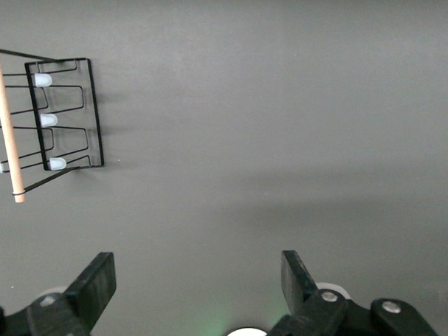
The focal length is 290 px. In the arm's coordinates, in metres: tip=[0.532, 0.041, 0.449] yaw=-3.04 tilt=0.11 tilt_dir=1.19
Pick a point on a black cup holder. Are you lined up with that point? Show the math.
Black cup holder: at (49, 118)
Going straight down, the gripper lands at: (223, 151)
Offset right in the image ≈ -0.289 m
Offset up in the image ≈ 0.081 m
Image right, in the arm's axes = (cos(yaw), sin(yaw)) = (cos(-3.04), sin(-3.04)) = (-0.995, -0.101)
Image up, in the arm's axes = (-sin(yaw), cos(yaw)) = (0.101, -0.995)
Move = offset right × image right + offset up × image up = -0.289 × (-0.995, -0.101) + 0.081 × (0.101, -0.995) = (0.296, -0.051) m
Target = tip + move = (0.532, 0.041) + (0.296, -0.051) = (0.828, -0.010) m
Length of the move = √(0.296² + (-0.051)²) = 0.300 m
Lined up (within 0.02 m)? 0.300 ≥ 0.02, so no
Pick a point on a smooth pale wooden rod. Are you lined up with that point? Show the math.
Smooth pale wooden rod: at (4, 118)
Going straight down, the gripper lands at: (223, 151)
Offset right in the image ≈ -0.329 m
Offset up in the image ≈ 0.084 m
Image right, in the arm's axes = (cos(yaw), sin(yaw)) = (cos(-3.04), sin(-3.04)) = (-0.995, -0.101)
Image up, in the arm's axes = (-sin(yaw), cos(yaw)) = (0.101, -0.995)
Move = offset right × image right + offset up × image up = -0.329 × (-0.995, -0.101) + 0.084 × (0.101, -0.995) = (0.336, -0.050) m
Target = tip + move = (0.532, 0.041) + (0.336, -0.050) = (0.868, -0.009) m
Length of the move = √(0.336² + (-0.050)²) = 0.340 m
Lined up (within 0.02 m)? 0.340 ≥ 0.02, so no
